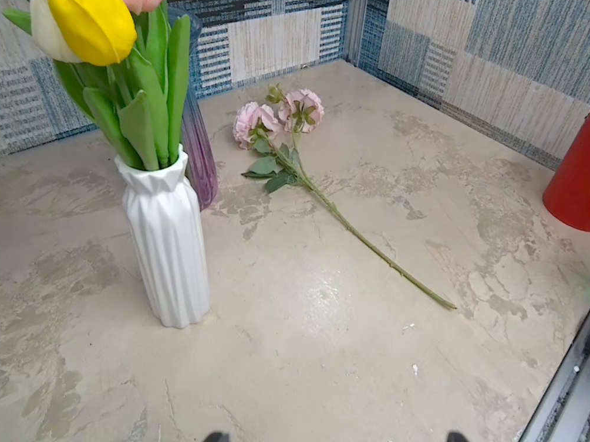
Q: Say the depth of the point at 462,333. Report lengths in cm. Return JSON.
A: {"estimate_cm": 43.3}
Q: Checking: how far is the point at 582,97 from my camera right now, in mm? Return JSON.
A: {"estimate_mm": 664}
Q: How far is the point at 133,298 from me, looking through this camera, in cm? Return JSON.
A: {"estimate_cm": 45.3}
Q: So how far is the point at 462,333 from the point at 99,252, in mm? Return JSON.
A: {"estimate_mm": 437}
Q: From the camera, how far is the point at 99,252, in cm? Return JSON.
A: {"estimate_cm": 50.1}
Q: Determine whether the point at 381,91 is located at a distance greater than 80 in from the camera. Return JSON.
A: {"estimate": false}
